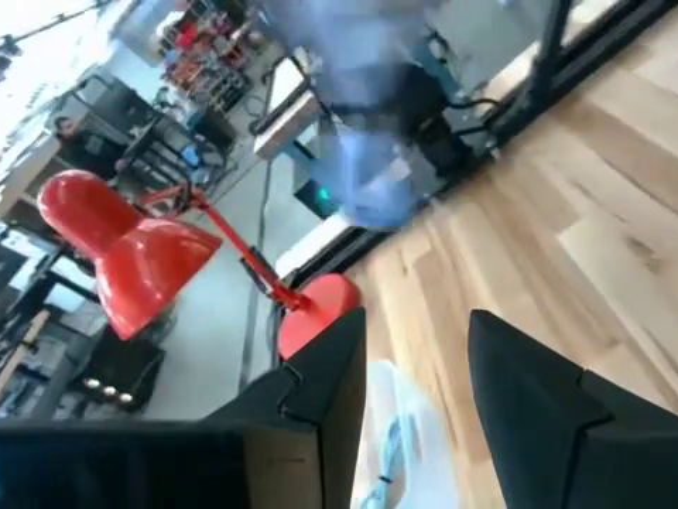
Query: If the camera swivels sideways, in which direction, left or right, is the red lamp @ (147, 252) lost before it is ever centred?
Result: right
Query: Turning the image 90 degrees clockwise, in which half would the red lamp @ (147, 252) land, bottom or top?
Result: top
